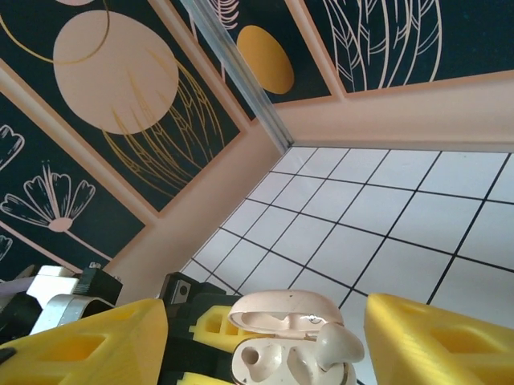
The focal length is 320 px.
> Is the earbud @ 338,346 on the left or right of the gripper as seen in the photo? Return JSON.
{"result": "right"}
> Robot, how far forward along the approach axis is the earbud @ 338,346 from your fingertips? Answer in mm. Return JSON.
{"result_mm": 8}
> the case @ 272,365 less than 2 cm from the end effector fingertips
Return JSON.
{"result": false}
